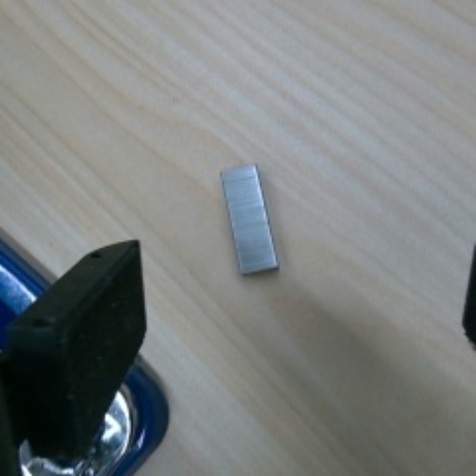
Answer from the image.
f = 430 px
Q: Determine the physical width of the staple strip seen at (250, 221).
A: roughly 1.2 cm
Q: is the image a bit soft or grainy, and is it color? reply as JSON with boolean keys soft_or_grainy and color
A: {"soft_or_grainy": true, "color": true}
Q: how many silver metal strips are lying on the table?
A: just one
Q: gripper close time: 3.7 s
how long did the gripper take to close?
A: 3.7 s
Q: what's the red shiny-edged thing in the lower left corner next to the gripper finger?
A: The thing in that corner is blue, not red, and it has a shiny reflective part.
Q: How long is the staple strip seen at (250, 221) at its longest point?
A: roughly 3.6 cm
